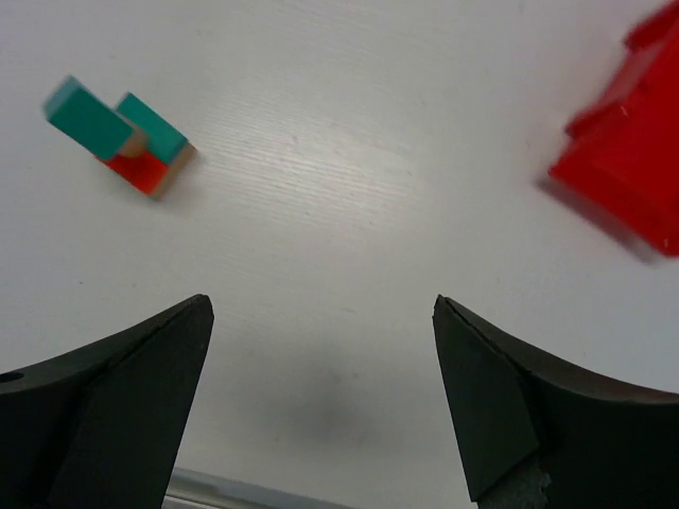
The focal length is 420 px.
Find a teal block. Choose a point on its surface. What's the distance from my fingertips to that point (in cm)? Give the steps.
Where the fingertips would meet: pixel (322, 307), depth ~ 14.9 cm
Teal block: pixel (74, 110), depth ~ 22.6 cm
Ahead = object depth - fingertip depth = 22.6 - 14.9 = 7.7 cm
Right of the fingertips ~ -14.0 cm
Down from the fingertips ~ -9.9 cm
Distance = sqrt(ahead**2 + right**2 + down**2) = sqrt(7.7**2 + (-14.0)**2 + (-9.9)**2) = 18.8 cm
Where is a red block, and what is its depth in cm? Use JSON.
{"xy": [621, 156], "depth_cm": 33.8}
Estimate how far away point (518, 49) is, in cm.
33.7
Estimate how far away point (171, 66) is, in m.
0.326
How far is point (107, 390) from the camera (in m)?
0.084
